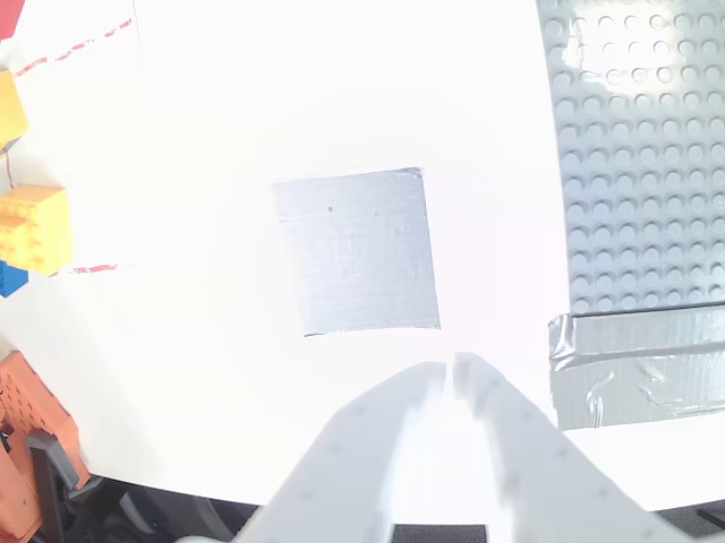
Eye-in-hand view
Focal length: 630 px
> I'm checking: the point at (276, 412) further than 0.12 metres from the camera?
Yes
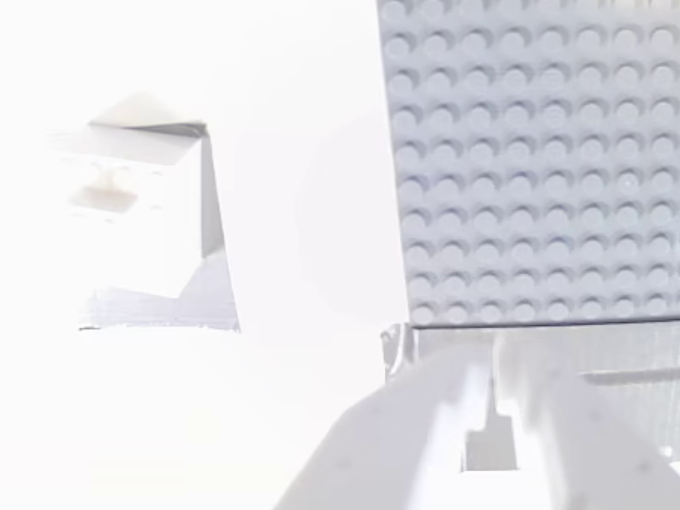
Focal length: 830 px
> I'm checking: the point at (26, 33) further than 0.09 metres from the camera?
Yes
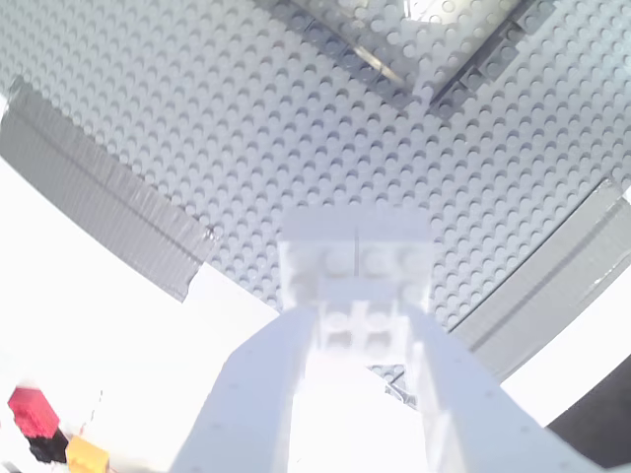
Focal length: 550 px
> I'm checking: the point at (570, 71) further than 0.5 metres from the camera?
No
